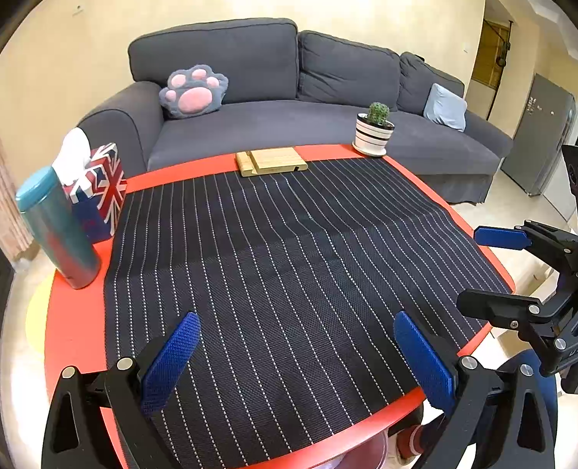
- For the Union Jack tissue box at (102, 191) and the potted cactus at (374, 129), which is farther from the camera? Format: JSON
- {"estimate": "potted cactus"}
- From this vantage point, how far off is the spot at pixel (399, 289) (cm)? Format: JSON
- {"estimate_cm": 26.8}
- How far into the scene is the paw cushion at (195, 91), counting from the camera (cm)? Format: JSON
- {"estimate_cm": 75.0}
